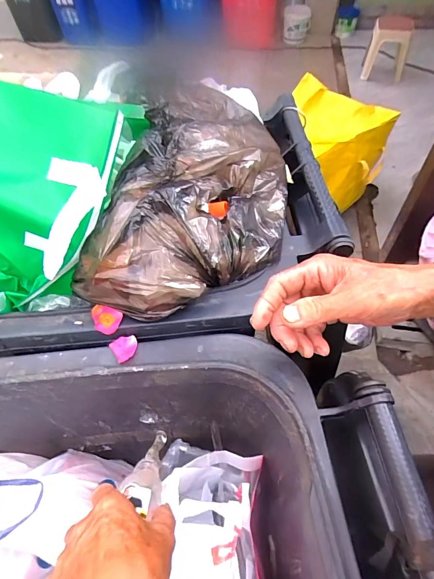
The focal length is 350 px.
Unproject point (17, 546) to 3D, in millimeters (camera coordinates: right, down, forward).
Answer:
(-275, 354, 477)

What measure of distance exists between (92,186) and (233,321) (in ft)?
0.721

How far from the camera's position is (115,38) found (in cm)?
234.6

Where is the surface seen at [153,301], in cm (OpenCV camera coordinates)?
(-7.0, 1.3, 37.7)

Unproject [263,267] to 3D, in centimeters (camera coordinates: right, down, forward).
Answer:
(5.9, -2.8, 43.7)

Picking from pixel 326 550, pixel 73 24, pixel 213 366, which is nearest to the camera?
pixel 326 550

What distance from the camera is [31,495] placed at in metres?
0.474

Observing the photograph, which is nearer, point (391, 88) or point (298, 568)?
point (298, 568)

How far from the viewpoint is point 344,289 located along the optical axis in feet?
0.946

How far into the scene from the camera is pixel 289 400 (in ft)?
1.172

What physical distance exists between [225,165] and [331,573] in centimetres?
40.5

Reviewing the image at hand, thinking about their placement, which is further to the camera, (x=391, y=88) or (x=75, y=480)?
(x=391, y=88)

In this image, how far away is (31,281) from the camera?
17.49 inches

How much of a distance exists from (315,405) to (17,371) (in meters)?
0.327

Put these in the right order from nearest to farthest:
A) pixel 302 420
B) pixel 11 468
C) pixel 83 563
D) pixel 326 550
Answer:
pixel 83 563
pixel 326 550
pixel 302 420
pixel 11 468

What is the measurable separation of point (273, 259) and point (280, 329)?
0.471 feet

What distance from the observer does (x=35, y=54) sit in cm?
223.8

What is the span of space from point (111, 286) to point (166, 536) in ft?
0.767

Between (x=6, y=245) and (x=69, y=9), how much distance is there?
96.86 inches

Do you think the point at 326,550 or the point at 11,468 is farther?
the point at 11,468

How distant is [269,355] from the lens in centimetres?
39.2

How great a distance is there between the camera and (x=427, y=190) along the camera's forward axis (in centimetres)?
145.5

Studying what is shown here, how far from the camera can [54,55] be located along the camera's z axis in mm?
2275
